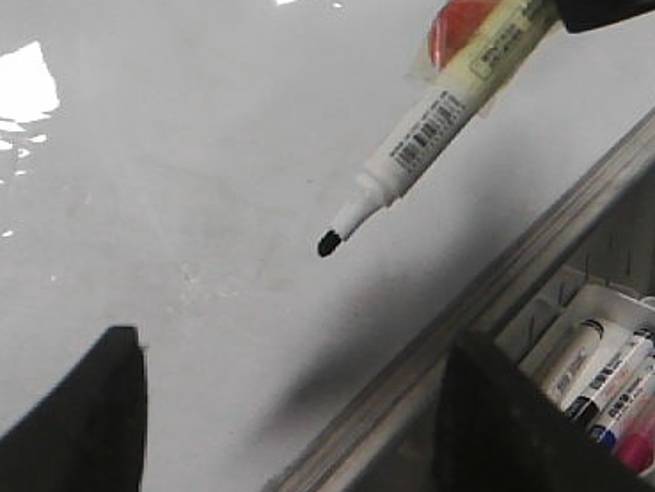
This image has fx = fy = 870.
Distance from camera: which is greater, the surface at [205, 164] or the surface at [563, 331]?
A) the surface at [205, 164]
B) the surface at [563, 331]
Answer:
B
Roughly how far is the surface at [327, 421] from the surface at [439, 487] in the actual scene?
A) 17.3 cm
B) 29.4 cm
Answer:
A
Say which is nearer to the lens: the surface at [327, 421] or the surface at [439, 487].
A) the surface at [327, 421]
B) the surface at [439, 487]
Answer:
B
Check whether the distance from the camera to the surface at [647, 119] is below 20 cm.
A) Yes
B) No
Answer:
B
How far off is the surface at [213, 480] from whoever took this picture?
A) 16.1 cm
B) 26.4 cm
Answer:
B
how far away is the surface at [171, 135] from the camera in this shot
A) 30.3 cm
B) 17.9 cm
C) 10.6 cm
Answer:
A
